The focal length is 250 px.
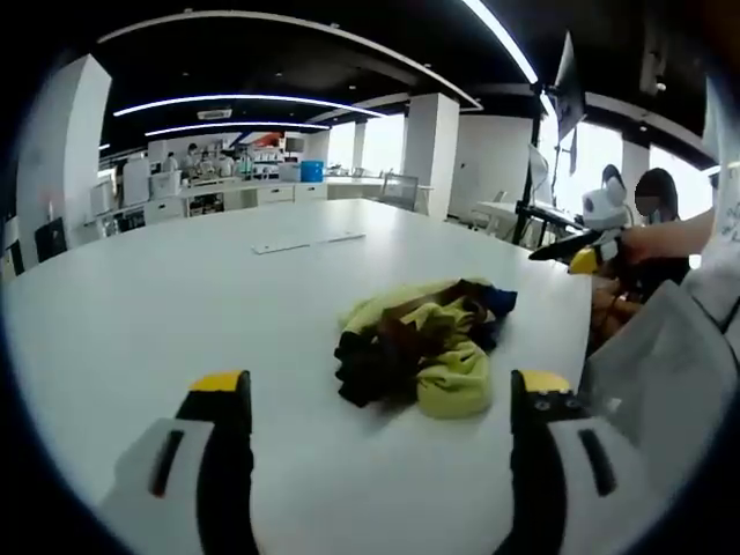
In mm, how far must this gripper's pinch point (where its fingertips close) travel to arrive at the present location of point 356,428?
88

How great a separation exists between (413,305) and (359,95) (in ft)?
18.691

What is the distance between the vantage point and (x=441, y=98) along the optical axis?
11.648 ft

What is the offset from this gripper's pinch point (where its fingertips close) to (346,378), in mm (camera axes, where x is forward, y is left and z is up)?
(70, 26, -42)

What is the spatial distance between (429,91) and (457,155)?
5.262ft

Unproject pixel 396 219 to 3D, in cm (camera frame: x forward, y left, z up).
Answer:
(91.6, -6.5, 20.1)

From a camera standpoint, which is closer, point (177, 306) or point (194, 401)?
point (194, 401)

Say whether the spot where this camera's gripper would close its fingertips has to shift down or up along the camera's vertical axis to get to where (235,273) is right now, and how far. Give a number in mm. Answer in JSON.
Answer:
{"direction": "up", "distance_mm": 47}

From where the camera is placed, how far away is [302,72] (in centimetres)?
302.4

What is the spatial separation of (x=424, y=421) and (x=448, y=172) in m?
4.841

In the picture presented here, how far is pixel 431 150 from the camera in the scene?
12.981 ft

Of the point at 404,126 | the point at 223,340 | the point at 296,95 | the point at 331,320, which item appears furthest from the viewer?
the point at 404,126

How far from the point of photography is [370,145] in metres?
5.630

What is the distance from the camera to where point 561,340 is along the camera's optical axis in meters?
0.275

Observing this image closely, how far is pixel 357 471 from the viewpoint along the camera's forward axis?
0.426 ft

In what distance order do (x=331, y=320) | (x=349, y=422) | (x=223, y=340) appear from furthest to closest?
1. (x=331, y=320)
2. (x=223, y=340)
3. (x=349, y=422)

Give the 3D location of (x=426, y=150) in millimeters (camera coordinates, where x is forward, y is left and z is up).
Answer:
(4030, -864, 2220)

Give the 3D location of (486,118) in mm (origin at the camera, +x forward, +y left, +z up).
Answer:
(4059, -2280, 3259)

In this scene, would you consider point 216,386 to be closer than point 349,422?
Yes

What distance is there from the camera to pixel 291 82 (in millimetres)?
3387

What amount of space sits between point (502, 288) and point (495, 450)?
34.0 centimetres

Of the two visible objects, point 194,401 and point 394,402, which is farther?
point 394,402

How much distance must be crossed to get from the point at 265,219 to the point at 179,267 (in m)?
0.431

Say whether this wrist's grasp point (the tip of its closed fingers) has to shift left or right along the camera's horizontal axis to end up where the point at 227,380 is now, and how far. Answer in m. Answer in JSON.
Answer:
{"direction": "left", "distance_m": 0.063}

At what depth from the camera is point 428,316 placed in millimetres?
232

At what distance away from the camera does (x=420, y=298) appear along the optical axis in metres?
0.255

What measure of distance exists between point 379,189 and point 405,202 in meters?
0.532
